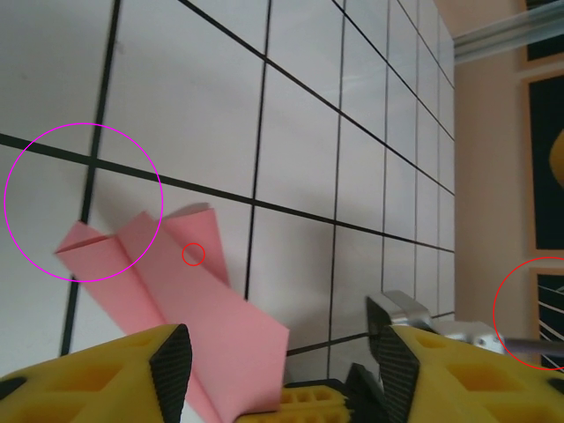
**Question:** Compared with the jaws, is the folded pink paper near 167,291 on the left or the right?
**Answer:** Left

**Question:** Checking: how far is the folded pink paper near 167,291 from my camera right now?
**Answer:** 17.3 cm

